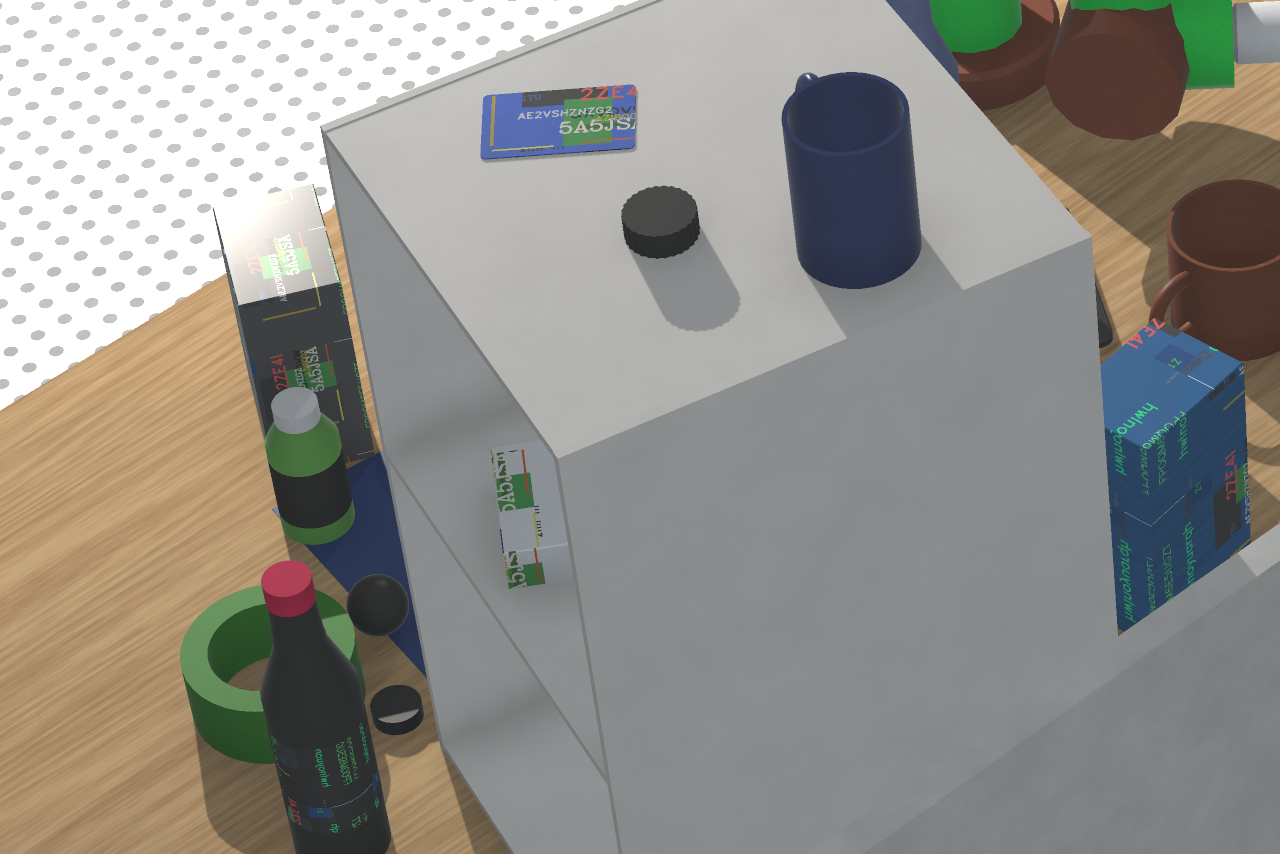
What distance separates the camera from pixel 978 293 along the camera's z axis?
2883 millimetres

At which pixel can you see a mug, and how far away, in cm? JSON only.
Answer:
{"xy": [851, 179], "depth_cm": 283.2}

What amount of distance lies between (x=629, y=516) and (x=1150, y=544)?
1.797 ft

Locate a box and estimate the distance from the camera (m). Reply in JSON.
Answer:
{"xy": [1172, 465], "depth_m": 3.289}

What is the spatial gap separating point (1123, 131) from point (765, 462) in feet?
2.767

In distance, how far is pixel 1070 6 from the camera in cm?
366.0

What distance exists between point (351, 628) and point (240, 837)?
0.152 metres

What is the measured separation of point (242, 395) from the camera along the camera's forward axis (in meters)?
3.634

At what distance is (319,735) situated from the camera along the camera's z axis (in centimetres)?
322.6

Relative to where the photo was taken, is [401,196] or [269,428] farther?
[269,428]

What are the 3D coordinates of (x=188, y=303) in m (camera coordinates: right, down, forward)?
(-0.309, -0.084, 3.707)

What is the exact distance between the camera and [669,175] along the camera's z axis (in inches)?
116.87

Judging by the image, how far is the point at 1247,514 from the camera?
3.390 m

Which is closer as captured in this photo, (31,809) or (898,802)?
(898,802)

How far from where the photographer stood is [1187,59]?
363.6 centimetres

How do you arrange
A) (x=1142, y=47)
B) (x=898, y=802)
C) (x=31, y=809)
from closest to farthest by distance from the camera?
1. (x=898, y=802)
2. (x=31, y=809)
3. (x=1142, y=47)

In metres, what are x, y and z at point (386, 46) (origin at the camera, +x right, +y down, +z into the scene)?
(-0.227, -0.341, 4.857)

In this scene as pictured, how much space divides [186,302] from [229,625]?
360 millimetres

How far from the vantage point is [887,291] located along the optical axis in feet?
9.457
